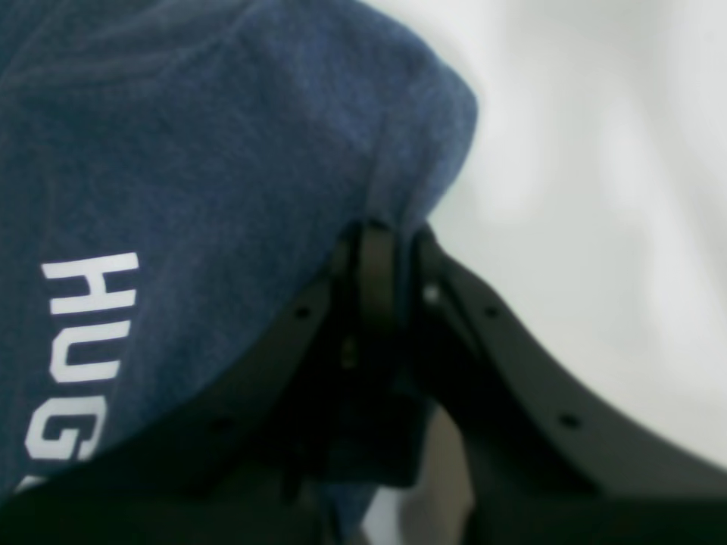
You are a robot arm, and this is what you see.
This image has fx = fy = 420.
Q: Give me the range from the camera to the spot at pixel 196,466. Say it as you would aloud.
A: Fifty-four millimetres.
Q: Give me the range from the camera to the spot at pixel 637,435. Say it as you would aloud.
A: Fifty-three millimetres.
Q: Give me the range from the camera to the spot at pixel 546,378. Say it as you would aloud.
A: Sixty-five millimetres.
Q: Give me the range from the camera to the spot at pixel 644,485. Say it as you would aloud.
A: Forty-six millimetres.
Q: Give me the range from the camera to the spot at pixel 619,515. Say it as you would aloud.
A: Thirty-six millimetres.
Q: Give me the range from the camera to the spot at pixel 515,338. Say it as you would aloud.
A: Seventy-five millimetres.
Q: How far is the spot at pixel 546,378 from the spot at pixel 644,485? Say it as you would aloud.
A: Twenty-one millimetres.
